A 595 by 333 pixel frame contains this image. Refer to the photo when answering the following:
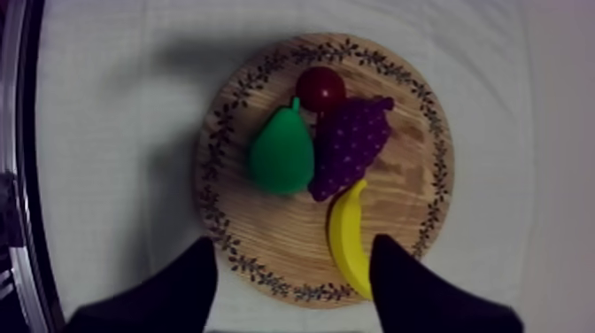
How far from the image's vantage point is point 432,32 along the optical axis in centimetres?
39.4

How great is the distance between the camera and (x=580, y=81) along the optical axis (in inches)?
18.80

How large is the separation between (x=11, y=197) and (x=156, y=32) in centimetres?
23.8

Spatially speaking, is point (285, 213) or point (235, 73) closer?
point (235, 73)

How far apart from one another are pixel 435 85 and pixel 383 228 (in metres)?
0.188

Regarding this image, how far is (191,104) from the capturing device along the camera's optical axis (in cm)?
32.3

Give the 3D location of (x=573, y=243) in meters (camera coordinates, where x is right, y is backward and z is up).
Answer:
(0.486, -0.479, -0.139)

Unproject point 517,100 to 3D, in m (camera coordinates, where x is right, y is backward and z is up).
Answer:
(0.322, -0.449, 0.103)

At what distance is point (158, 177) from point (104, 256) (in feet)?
0.348

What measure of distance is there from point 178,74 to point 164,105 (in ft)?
0.111

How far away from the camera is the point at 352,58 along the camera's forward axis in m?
0.361

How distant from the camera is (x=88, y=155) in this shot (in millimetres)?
296

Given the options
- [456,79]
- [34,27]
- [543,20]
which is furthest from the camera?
[543,20]

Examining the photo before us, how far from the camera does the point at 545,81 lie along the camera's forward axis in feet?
1.499

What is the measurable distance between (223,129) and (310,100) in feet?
0.290

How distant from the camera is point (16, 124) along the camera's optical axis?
26.5 centimetres

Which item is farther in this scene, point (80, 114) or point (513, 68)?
point (513, 68)

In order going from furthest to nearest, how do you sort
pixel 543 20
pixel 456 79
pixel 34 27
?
pixel 543 20
pixel 456 79
pixel 34 27

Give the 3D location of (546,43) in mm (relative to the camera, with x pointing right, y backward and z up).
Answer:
(408, -454, 212)

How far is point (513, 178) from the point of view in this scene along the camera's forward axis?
1.507 ft

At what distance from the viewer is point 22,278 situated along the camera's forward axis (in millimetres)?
278

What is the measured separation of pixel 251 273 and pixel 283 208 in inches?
3.00

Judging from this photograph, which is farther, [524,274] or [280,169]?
[524,274]
